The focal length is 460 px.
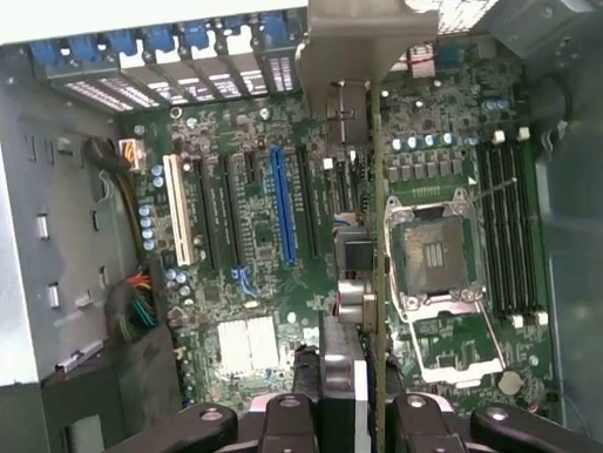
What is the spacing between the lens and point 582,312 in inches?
12.80

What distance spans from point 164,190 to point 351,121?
0.276 metres

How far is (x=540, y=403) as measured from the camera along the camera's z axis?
0.375 m

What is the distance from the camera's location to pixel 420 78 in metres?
0.364

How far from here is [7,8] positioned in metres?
0.221

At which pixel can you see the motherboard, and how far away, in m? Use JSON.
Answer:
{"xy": [252, 279], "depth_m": 0.374}

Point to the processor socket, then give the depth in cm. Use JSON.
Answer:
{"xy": [435, 259], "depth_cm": 37.0}

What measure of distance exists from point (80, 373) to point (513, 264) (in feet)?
1.042

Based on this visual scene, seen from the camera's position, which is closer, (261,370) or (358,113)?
(358,113)

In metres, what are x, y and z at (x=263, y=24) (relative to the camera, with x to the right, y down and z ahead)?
(-0.020, -0.109, 0.249)

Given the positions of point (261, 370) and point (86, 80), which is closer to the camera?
point (86, 80)

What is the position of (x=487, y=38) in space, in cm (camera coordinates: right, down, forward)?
(13.8, -14.0, 33.5)

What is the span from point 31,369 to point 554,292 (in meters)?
0.362

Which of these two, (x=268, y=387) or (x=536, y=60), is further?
(x=268, y=387)

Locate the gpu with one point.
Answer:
(378, 291)

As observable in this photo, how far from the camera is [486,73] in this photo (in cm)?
36.4

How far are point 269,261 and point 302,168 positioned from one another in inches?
3.10

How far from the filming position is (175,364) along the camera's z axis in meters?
0.357

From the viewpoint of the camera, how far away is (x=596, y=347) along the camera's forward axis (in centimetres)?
31.1

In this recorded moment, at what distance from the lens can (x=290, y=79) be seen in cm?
32.6
